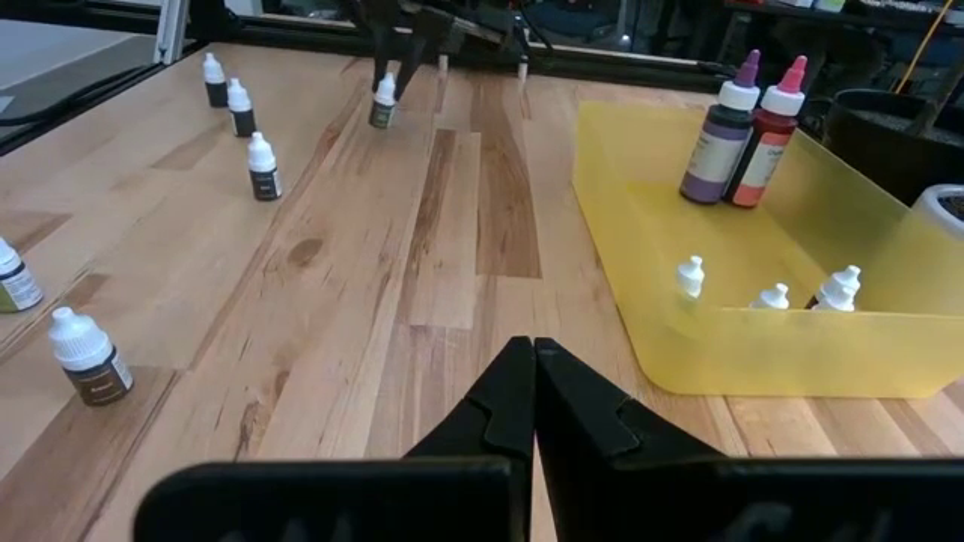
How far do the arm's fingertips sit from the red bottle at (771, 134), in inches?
14.9 in
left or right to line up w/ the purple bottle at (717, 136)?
Right
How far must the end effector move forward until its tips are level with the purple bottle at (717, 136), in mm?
308 mm
